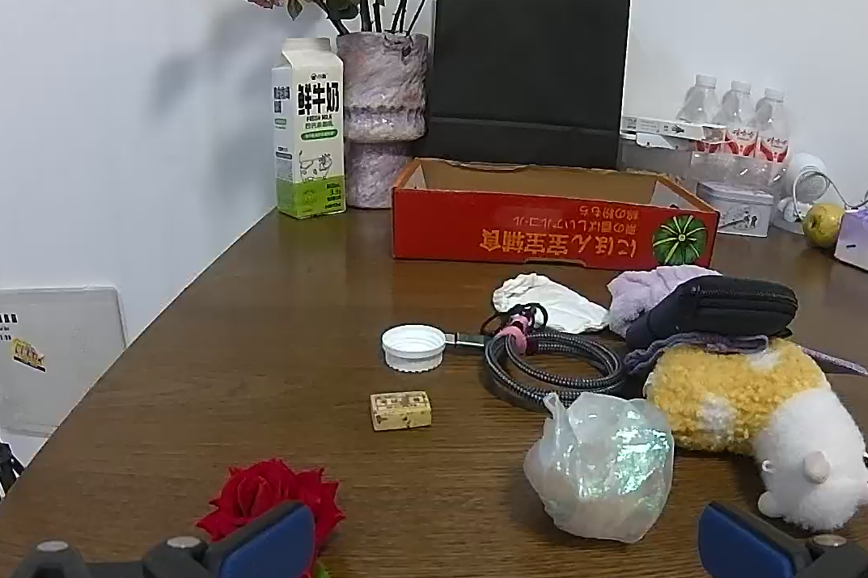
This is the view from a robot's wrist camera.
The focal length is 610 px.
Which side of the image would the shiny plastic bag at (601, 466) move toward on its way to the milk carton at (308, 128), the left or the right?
Left
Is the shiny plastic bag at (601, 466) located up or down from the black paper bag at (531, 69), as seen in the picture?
Down
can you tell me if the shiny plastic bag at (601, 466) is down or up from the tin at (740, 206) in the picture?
Down
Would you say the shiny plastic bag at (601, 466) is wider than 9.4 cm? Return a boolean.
False
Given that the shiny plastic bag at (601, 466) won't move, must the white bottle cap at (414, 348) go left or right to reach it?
Right
